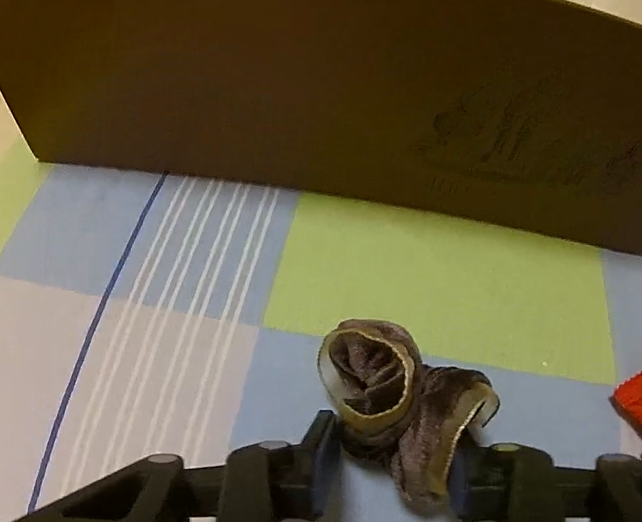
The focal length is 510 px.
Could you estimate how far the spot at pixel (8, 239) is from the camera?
around 233 millimeters
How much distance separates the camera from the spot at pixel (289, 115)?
around 202 millimeters
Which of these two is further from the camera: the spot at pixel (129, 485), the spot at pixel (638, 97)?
the spot at pixel (638, 97)
